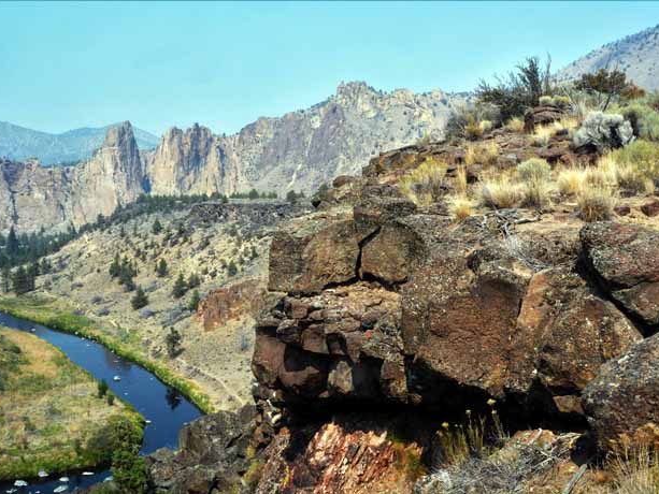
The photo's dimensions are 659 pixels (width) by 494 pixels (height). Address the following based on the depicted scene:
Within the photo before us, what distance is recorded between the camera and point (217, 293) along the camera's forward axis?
6037cm

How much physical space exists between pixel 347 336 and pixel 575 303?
3.60 meters

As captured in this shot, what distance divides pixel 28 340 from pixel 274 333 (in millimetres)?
66246

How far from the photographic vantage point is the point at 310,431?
1023cm

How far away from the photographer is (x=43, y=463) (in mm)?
34879

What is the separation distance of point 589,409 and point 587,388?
0.65 feet

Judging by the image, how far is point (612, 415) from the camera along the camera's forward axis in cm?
438

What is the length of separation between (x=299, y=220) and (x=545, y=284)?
568cm

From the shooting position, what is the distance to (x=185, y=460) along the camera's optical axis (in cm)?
2609

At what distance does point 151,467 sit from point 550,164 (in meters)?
24.8

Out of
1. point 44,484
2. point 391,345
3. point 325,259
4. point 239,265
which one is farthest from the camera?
point 239,265

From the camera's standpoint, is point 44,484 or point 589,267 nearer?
point 589,267

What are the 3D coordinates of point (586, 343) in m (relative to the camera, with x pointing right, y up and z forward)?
(2.64, -0.99, 5.33)

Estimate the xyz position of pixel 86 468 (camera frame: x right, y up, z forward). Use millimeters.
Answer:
(-17094, -15611, 35657)

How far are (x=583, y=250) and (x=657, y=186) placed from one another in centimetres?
487

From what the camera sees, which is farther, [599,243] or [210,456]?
[210,456]

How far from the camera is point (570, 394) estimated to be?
5382 mm

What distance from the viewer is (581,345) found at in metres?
5.34

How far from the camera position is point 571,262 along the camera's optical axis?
634 centimetres

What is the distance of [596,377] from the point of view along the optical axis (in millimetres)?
4779

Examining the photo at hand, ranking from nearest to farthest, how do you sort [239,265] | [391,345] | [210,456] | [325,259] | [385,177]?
[391,345]
[325,259]
[385,177]
[210,456]
[239,265]

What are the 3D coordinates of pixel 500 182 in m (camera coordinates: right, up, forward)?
(3.66, 1.40, 11.08)
